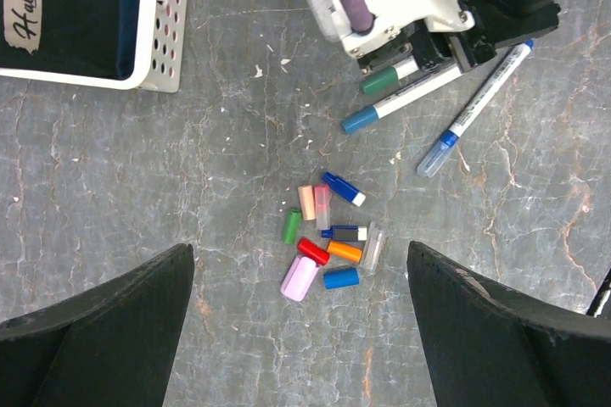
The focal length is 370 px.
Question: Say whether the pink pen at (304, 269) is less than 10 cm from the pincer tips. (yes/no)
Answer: No

